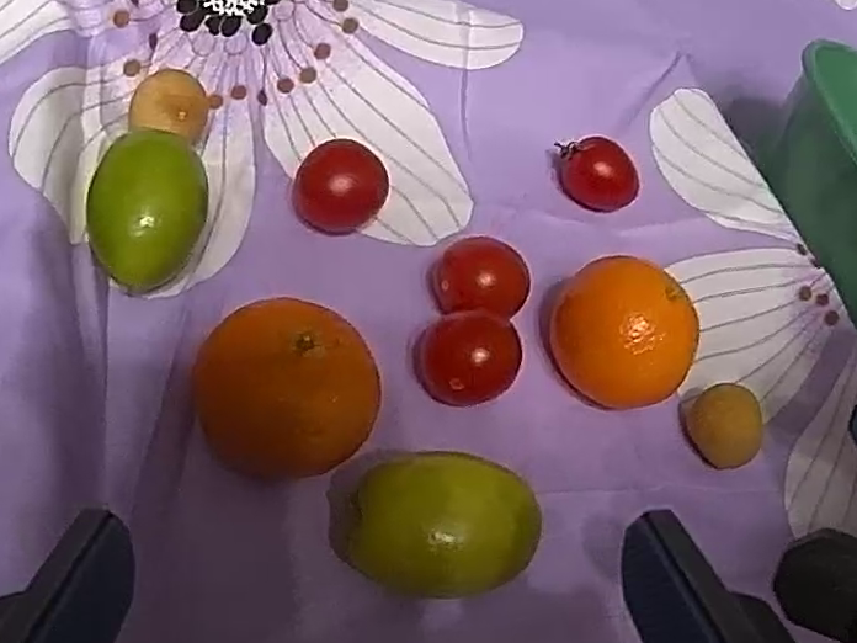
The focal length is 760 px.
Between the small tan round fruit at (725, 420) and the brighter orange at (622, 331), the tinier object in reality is the small tan round fruit.
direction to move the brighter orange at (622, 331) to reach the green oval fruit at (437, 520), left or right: left
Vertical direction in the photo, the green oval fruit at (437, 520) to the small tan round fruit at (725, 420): up.
